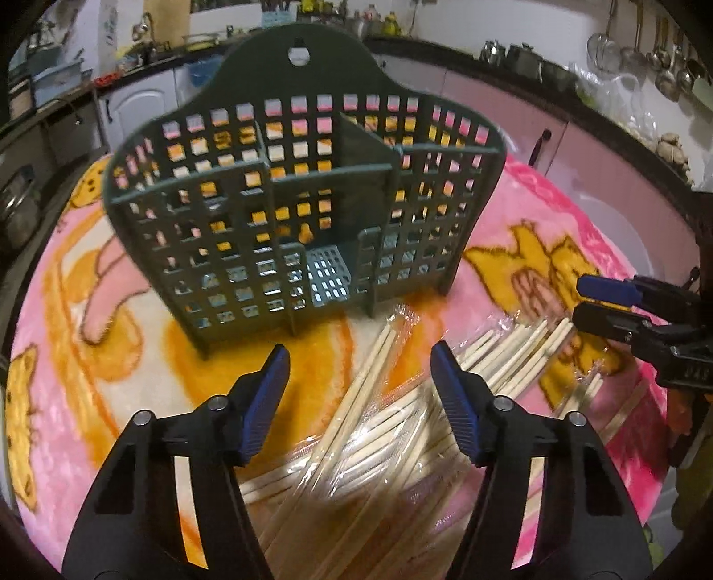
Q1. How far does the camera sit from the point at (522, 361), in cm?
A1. It's 15 centimeters away.

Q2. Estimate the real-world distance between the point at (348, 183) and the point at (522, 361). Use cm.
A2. Approximately 15 centimeters.

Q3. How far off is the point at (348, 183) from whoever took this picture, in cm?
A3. Looks like 10 centimeters.

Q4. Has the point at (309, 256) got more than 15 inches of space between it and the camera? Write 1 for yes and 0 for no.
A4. 0

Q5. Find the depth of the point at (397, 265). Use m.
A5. It's about 0.16 meters away.

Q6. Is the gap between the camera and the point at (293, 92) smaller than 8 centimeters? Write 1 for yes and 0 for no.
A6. 0

